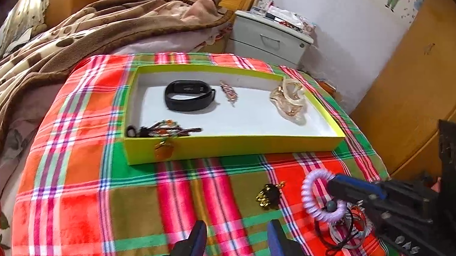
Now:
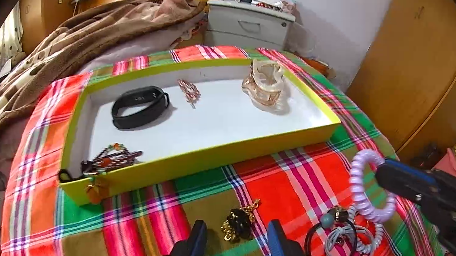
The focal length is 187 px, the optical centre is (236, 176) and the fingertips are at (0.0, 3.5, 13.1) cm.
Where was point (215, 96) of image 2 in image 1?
[249, 100]
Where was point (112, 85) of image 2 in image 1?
[161, 72]
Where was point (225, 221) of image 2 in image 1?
[260, 192]
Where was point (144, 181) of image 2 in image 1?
[199, 152]
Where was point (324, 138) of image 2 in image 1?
[331, 148]
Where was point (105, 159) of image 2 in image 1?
[161, 130]
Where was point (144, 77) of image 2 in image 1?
[191, 72]
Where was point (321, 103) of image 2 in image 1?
[331, 121]
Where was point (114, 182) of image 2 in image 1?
[178, 147]
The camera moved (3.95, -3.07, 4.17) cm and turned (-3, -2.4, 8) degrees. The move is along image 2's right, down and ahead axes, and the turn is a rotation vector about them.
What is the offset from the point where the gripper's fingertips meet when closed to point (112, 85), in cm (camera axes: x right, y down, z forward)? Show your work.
Match in image 1: (161, 72)
Lens distortion: too large to triangulate
Depth ≈ 17.4 cm
Right of the camera ≈ -15.4 cm
Down from the camera ≈ -11.4 cm
From the fingertips = (right, down, depth) − fingertips = (-15.4, -11.4, 17.4) − (0.0, 3.5, 13.1) = (-15.4, -14.9, 4.3) cm
Between the fingers? no
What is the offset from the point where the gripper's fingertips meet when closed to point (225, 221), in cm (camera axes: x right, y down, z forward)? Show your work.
Match in image 1: (260, 192)
Lens distortion: small
Without the rotation = (260, 192) rotated by (3, 2.4, -8) degrees = (269, 178)
Shift in x = 269 − 225 = 44 px
Pixels from centre = 269 − 236 = 33 px
Depth = (focal length × move right − pixels from centre × move ahead) / shift = (187 × 3.95 − 33 × 4.17) / 44 = (738.65 − 137.61) / 44 = 601.04 / 44 = 13.7 cm
Right of the camera = (x − centre x) × depth / focal length = (225 − 236) × 13.7 / 187 = -0.8 cm
Down from the camera = (y − centre y) × depth / focal length = (221 − 176) × 13.7 / 187 = 3.3 cm
From the fingertips = (right, down, depth) − fingertips = (-0.8, 3.3, 13.7) − (0.0, 3.5, 13.1) = (-0.8, -0.2, 0.6) cm
Between the fingers? maybe
